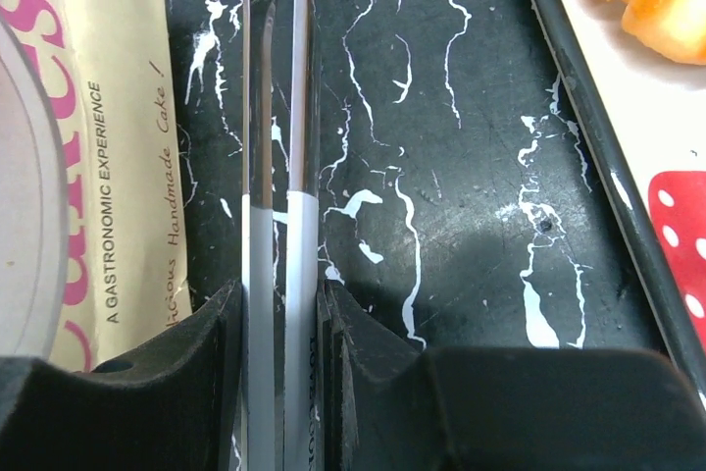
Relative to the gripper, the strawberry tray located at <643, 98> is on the right.
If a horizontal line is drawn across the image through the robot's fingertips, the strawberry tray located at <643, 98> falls above it.
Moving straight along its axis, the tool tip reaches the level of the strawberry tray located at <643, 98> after 0.034 meters.
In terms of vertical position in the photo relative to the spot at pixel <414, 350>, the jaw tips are further up.
